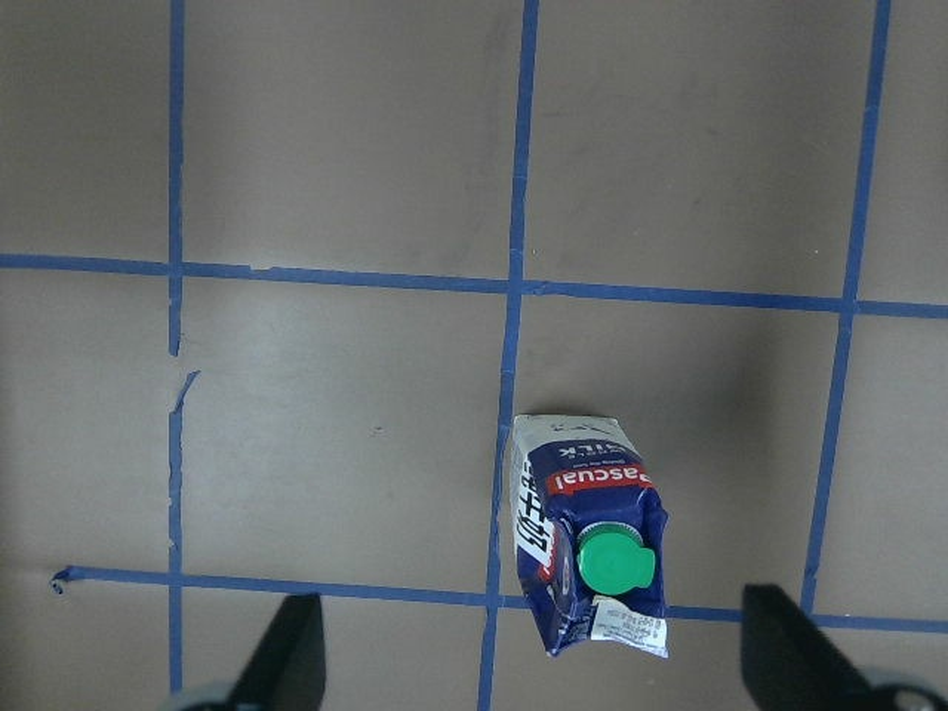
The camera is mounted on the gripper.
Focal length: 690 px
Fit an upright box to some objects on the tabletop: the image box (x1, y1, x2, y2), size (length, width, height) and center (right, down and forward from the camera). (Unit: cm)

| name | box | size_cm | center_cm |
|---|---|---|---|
| blue milk carton | [510, 415, 668, 658] | [7.6, 7.1, 20.1] | [5.8, 8.4, 40.8] |

